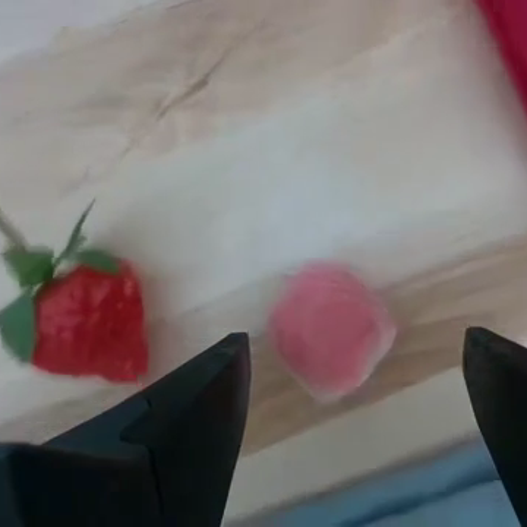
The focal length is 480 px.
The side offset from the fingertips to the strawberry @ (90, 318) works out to 6.2 cm left.
